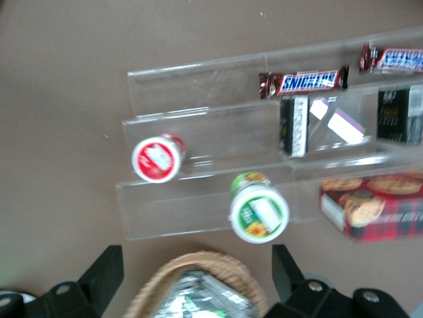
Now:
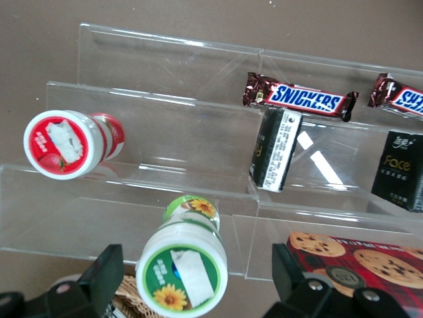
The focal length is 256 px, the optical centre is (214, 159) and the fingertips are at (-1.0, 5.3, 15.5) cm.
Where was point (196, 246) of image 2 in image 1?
[265, 195]
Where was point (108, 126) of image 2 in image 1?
[174, 141]
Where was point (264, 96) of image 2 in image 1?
[276, 88]
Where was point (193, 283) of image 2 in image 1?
[268, 217]
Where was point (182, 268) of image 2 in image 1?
[260, 209]
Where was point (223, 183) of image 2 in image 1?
[263, 160]
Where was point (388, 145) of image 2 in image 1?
[380, 102]
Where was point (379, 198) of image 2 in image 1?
[384, 141]
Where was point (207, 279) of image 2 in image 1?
[276, 212]
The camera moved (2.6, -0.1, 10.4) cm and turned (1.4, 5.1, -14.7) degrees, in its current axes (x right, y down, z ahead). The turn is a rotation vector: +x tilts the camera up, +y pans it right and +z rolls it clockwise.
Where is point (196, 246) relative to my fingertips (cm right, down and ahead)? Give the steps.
In image 1: (265, 195)
Lens distortion: small
With the camera's turn undone = (265, 195) rotated by (-1.4, -5.1, 14.7) degrees = (231, 210)
Parallax in y = 210 - 246 = -36 px
Pixels from centre = 210 - 159 = 51 px
Depth = (focal length * move down - pixels from centre * move ahead) / parallax = (256 * (-0.1) - 51 * 10.4) / (-36) = (-25.6 - 530.4) / (-36) = -556 / (-36) = 15.4 cm
Right of the camera = (x - centre x) * depth / focal length = (196 - 214) * 15.4 / 256 = -1.1 cm
Down from the camera = (y - centre y) * depth / focal length = (246 - 159) * 15.4 / 256 = 5.2 cm
From the fingertips = (right, down, depth) - fingertips = (-1.1, 5.2, 15.4) - (-1.0, 5.3, 15.5) = (-0.1, -0.1, -0.1) cm
Between the fingers? yes
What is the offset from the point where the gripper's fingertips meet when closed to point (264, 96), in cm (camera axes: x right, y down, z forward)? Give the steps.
In image 1: (276, 88)
Lens distortion: small
With the camera's turn undone = (276, 88) rotated by (-1.4, -5.1, 14.7) degrees = (267, 111)
Parallax in y = 111 - 96 = 15 px
Pixels from centre = 111 - 159 = -48 px
Depth = (focal length * move down - pixels from centre * move ahead) / parallax = (256 * (-0.1) - (-48) * 10.4) / 15 = (-25.6 - (-499.2)) / 15 = 473.6 / 15 = 31.6 cm
Right of the camera = (x - centre x) * depth / focal length = (264 - 214) * 31.6 / 256 = 6.2 cm
Down from the camera = (y - centre y) * depth / focal length = (96 - 159) * 31.6 / 256 = -7.8 cm
From the fingertips = (right, down, depth) - fingertips = (6.2, -7.8, 31.6) - (-1.0, 5.3, 15.5) = (7.2, -13.1, 16.1) cm
Between the fingers? no
